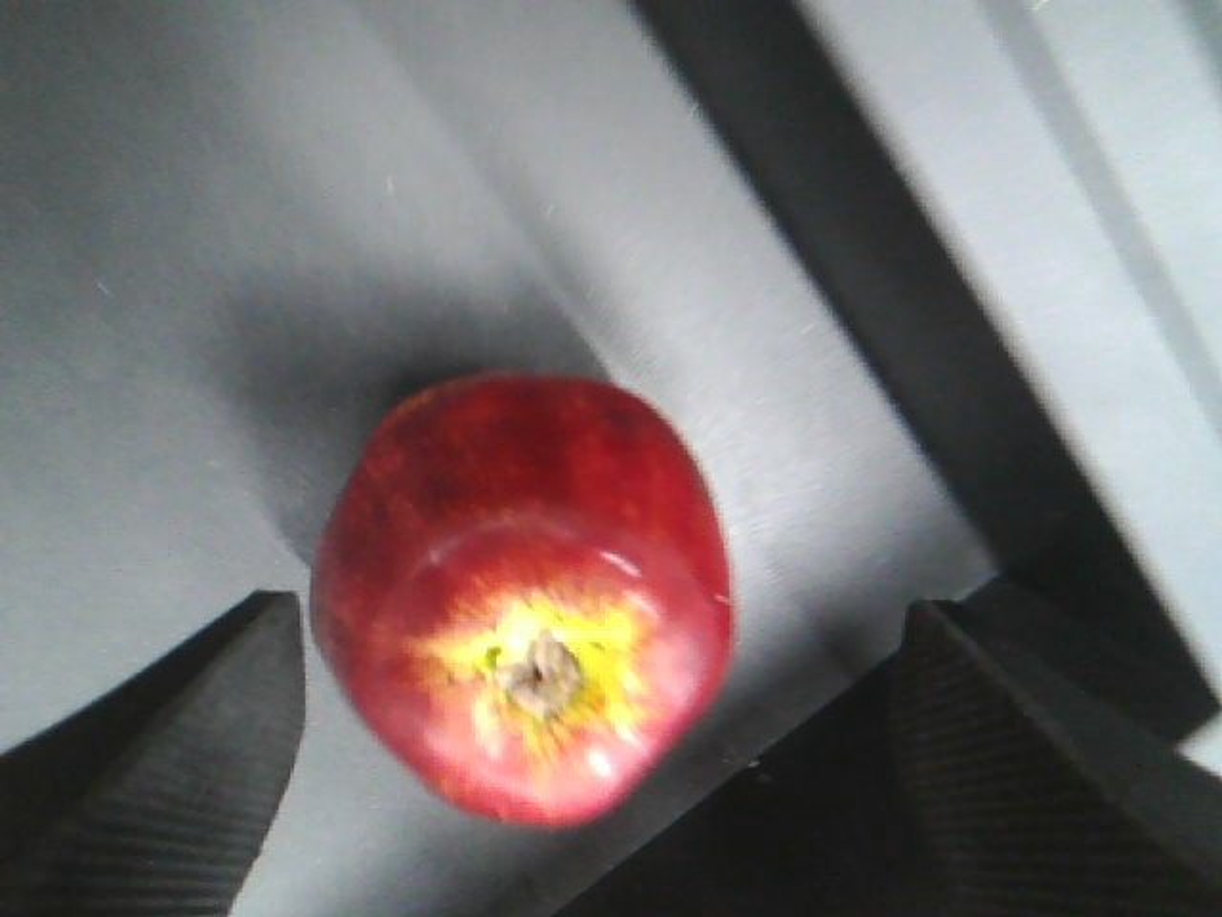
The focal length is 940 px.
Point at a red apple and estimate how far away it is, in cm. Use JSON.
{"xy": [520, 606], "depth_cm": 13.8}
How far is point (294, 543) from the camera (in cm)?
21.3
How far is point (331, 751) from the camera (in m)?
0.226
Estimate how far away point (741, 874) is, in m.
0.225
